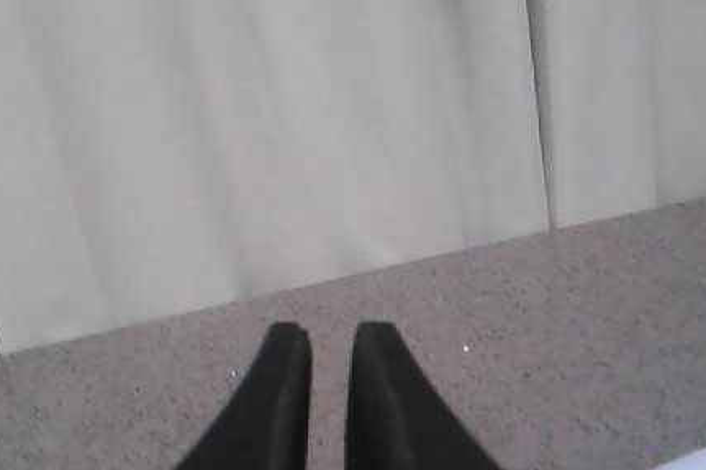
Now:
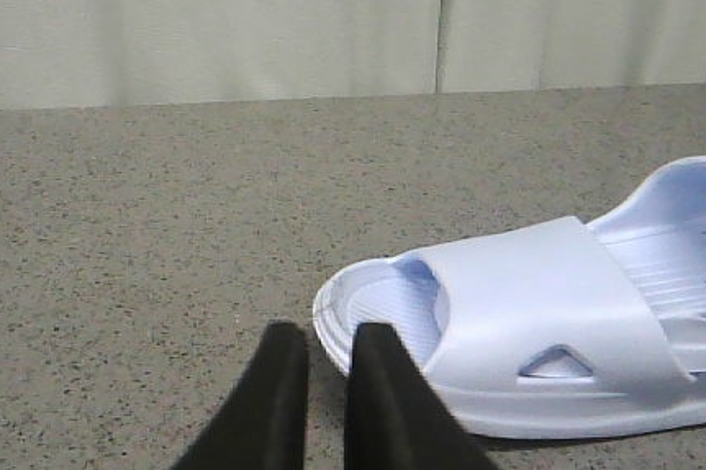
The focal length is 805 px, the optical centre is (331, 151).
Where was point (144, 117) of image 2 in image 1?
[271, 308]
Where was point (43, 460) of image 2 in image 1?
out of view
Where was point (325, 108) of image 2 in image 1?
[442, 269]
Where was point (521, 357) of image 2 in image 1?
out of view
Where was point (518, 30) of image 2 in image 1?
[627, 157]
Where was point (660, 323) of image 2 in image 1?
out of view
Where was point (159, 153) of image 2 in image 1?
hidden
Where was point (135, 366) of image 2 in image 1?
out of view
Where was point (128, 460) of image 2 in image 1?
out of view
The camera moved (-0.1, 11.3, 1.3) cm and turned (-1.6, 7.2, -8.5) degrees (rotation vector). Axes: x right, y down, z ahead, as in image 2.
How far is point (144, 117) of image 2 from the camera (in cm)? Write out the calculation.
Match in image 1: (271, 308)
Lens distortion: small
Corrected for the turn = (271, 308) rotated by (1.6, -7.2, 8.5) degrees = (147, 269)
Disparity in y = 269 - 117 = 152 px
Pixels from centre = 269 - 151 = 118 px
Depth = (focal length * move down - pixels from centre * move ahead) / disparity = (805 * 11.3 - 118 * 1.3) / 152 = (9096.5 - 153.4) / 152 = 8943.1 / 152 = 58.8 cm
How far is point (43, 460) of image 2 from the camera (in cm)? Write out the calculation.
Match in image 1: out of view, so can't triangulate
Estimated depth ≈ 29.8 cm
